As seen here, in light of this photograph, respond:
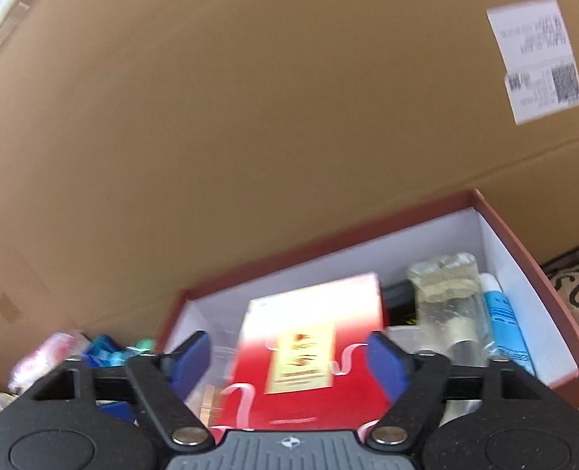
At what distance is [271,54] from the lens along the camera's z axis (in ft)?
0.743

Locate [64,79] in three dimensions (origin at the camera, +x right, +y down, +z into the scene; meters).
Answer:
(-0.213, -0.152, 0.248)

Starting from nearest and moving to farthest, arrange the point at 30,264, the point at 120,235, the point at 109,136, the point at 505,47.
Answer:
the point at 505,47 < the point at 109,136 < the point at 120,235 < the point at 30,264

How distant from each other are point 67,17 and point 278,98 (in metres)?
0.226

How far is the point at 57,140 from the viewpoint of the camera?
27.9 centimetres

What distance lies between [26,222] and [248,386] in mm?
359

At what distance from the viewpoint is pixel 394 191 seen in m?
0.265

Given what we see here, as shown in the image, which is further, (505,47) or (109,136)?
(109,136)

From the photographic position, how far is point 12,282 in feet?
1.296

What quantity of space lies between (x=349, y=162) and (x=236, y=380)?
179 millimetres

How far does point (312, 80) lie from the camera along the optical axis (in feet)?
0.764

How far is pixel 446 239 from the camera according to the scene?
0.261 meters

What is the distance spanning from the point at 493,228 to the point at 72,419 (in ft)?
0.836

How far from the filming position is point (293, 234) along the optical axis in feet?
0.970

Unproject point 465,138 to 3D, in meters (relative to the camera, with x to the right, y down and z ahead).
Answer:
(0.138, -0.078, 0.236)

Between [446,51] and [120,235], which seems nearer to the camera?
[446,51]

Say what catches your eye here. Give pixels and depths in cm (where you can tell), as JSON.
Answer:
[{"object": "clear pouch", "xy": [445, 297]}, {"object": "blue tube", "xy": [504, 325]}, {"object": "storage box", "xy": [351, 237], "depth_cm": 28.2}, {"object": "flat box", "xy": [304, 366], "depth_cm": 18.4}]

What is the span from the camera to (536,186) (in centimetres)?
24.1
